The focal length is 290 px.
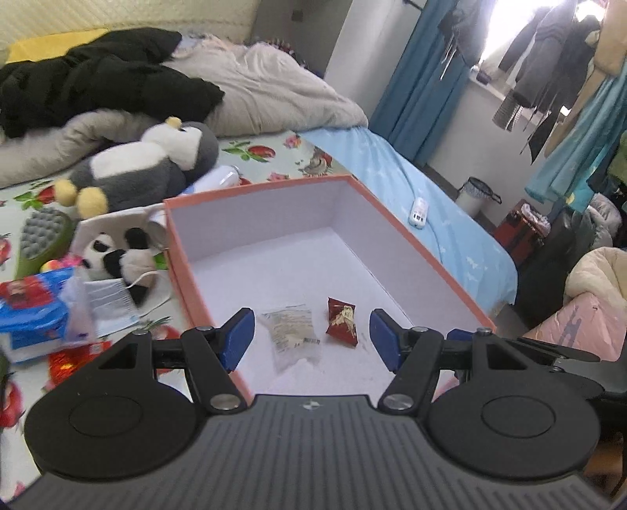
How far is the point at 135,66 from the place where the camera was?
45.0 centimetres

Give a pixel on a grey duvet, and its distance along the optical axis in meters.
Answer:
(267, 90), 0.800 meters

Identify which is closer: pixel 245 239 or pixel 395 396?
pixel 395 396

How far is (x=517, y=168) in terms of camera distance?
5.784ft

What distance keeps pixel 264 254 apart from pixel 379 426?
0.42 m

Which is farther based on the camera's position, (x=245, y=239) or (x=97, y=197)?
(x=245, y=239)

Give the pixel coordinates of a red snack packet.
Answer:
(342,323)

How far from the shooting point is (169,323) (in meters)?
0.34

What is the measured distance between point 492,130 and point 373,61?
1058 millimetres

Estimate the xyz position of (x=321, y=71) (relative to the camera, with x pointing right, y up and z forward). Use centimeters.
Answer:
(5.7, 122.0, 178.7)

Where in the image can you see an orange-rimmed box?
(392, 224)

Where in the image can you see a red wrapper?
(71, 359)

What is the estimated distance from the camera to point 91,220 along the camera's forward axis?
0.30 metres

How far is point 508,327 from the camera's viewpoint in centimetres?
132.6

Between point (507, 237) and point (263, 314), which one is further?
point (507, 237)

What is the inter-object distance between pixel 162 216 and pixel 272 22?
6.543 feet

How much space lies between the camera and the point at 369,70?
6.412 feet

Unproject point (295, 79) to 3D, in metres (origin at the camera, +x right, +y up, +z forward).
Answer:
(-0.069, 0.646, 1.010)

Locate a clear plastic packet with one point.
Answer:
(292, 330)

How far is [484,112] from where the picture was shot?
1814mm

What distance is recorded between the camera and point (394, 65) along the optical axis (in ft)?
6.76

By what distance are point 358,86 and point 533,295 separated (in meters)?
1.91

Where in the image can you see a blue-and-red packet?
(35,302)
